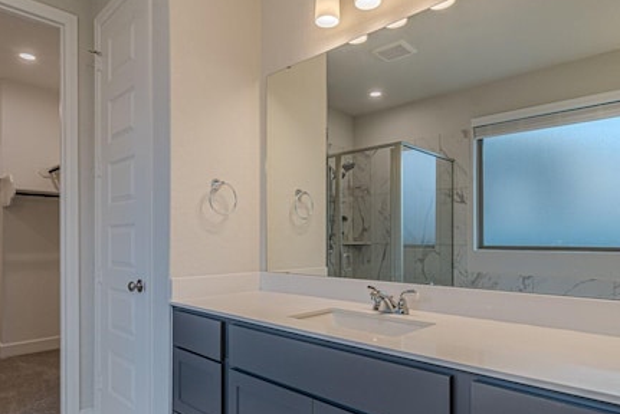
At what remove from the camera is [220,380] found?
151 centimetres

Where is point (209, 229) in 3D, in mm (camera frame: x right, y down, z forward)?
(-491, 113, 1977)

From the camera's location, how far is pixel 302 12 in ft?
6.95

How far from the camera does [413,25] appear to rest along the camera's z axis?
5.68 ft

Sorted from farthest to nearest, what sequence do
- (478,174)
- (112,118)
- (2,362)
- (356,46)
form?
(2,362) > (112,118) > (356,46) > (478,174)

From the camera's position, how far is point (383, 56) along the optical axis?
1.85m

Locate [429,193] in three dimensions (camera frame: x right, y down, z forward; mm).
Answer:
(474, -48, 1666)

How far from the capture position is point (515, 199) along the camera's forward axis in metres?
1.46

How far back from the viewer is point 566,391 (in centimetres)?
76

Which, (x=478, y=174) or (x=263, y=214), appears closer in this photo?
(x=478, y=174)

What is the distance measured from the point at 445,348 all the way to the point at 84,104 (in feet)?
8.06

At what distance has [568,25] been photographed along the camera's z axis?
4.59 feet

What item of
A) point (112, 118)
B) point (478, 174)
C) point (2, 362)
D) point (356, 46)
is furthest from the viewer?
point (2, 362)

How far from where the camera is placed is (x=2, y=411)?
99.2 inches

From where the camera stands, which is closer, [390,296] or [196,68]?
[390,296]

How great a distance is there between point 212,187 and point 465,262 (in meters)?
1.20

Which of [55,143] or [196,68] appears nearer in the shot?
[196,68]

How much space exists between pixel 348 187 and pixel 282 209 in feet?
1.33

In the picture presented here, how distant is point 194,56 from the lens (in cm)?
198

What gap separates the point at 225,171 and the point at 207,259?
0.45 metres

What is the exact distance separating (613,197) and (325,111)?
1231 millimetres

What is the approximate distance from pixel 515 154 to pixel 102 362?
236cm

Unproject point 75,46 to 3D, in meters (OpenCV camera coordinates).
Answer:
(-1.40, -0.95, 2.50)
